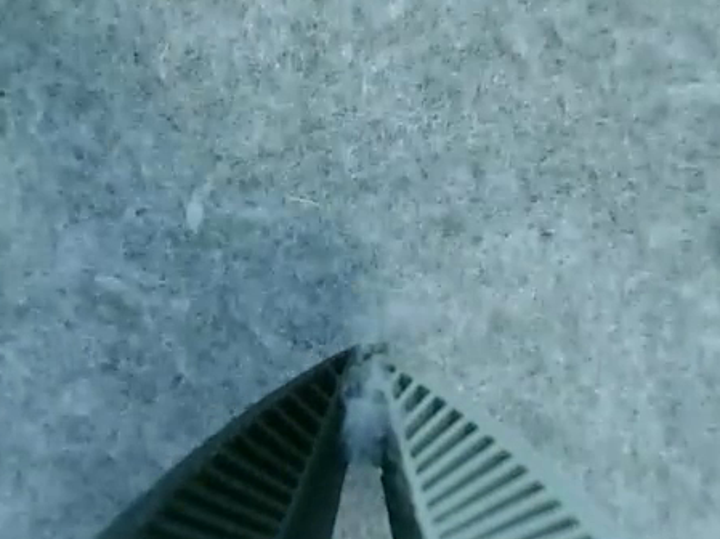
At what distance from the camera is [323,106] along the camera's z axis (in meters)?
0.135

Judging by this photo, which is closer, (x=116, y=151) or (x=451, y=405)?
(x=451, y=405)

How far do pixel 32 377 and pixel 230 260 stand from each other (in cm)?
4.3

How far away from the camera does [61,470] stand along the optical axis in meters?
0.136

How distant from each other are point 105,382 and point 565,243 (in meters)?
0.088

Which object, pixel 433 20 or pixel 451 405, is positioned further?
pixel 433 20

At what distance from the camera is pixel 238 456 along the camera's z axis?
10.1 centimetres

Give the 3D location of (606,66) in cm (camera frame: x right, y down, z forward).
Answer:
(4.5, -3.7, 13.0)

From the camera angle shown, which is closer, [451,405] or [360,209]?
[451,405]

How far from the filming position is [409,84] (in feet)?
0.437

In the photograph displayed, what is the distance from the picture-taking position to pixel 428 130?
5.21 inches

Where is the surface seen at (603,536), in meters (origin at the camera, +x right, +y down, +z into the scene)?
(0.027, 0.030, 0.080)

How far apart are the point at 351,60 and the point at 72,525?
3.91 inches

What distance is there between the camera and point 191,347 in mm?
135

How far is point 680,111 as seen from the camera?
0.419 ft

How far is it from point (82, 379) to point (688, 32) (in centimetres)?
12.7

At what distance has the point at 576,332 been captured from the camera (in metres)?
0.127

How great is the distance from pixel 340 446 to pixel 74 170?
0.239 feet

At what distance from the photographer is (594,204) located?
12.8 centimetres

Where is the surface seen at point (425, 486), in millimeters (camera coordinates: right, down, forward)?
(8, 28, 94)

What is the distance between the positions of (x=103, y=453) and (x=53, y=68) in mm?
73
